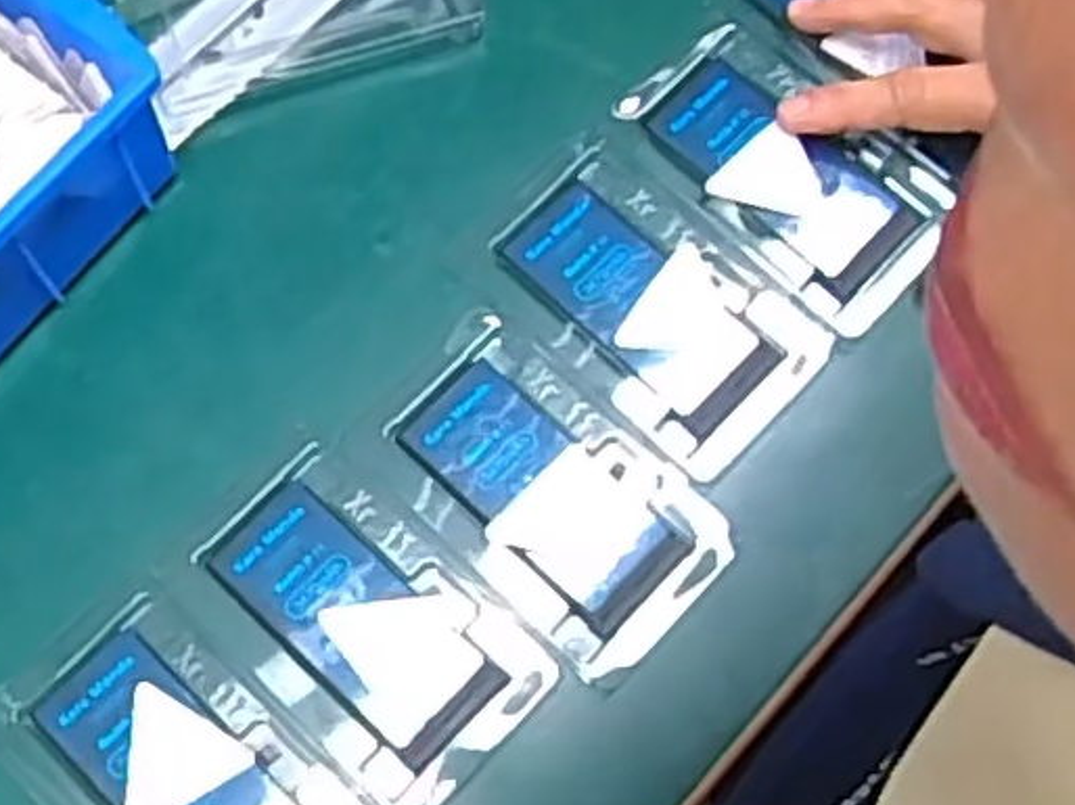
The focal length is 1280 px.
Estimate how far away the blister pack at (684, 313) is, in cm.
46.8
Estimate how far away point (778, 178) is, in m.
0.475
